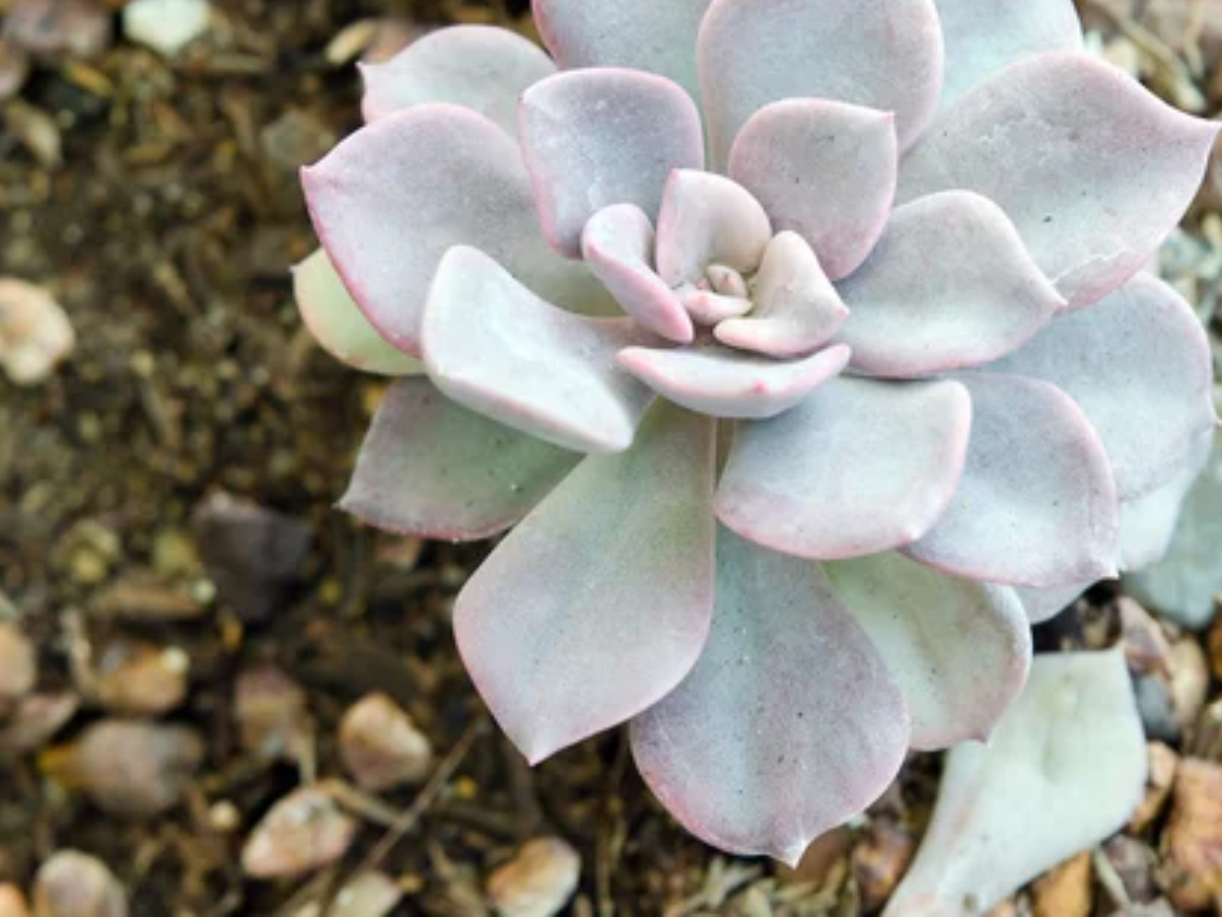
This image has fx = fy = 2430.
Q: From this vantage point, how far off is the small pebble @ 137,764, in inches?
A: It's about 13.8 inches away.
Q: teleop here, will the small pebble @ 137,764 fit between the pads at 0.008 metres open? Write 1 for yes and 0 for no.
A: 0
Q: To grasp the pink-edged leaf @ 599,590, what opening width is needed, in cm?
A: 2.5 centimetres, roughly.
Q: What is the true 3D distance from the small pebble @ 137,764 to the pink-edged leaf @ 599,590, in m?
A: 0.112 metres or so.
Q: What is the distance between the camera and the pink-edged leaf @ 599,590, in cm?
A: 27.3 centimetres.
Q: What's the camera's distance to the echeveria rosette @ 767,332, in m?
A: 0.269 metres from the camera.
